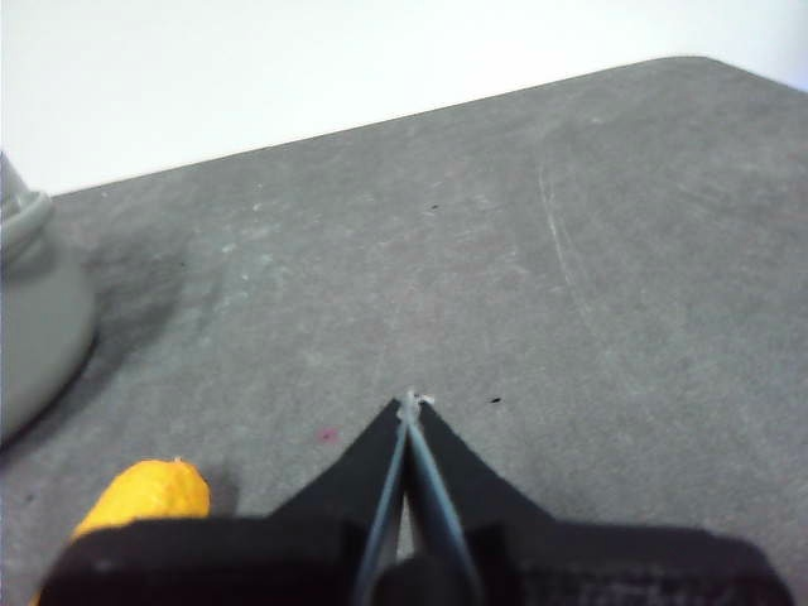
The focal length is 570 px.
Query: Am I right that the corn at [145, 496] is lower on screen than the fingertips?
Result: yes
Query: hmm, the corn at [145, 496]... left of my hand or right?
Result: left
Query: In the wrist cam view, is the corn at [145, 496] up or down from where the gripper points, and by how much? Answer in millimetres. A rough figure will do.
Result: 83 down
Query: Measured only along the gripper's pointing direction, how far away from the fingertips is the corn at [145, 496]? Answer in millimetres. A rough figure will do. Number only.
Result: 70
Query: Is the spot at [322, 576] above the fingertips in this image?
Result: no
